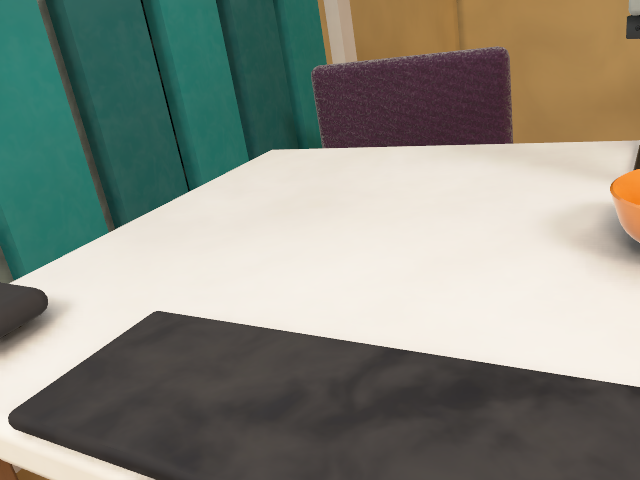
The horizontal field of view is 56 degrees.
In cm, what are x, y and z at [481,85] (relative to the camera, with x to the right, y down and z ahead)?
(28.6, -27.3, 106.2)

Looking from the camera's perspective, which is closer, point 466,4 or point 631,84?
point 631,84

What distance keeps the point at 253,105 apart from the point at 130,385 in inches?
40.48

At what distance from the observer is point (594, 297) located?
42.3 centimetres

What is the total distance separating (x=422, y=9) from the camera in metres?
2.790

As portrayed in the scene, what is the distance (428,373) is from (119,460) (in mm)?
179

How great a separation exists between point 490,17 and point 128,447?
3247mm

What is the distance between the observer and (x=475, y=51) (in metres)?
1.053

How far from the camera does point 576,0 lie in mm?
2921

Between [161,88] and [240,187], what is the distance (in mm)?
376

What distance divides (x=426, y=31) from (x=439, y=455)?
111.01 inches

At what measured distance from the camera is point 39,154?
2.938ft

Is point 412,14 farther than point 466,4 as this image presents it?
No

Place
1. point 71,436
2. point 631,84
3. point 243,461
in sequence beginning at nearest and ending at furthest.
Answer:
1. point 243,461
2. point 71,436
3. point 631,84

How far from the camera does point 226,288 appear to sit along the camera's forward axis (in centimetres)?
53.5

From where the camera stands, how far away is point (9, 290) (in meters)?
0.518

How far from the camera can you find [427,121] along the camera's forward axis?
113.8 cm

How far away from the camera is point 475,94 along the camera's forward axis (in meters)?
1.073

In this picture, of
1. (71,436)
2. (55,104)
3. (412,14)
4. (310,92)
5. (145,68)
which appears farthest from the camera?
(412,14)

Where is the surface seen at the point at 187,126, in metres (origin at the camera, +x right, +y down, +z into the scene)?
(-0.258, -0.221, 1.168)

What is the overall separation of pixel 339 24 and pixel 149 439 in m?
1.441

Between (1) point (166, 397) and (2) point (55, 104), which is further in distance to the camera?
(2) point (55, 104)

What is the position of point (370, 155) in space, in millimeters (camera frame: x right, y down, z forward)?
(75, -125, 887)
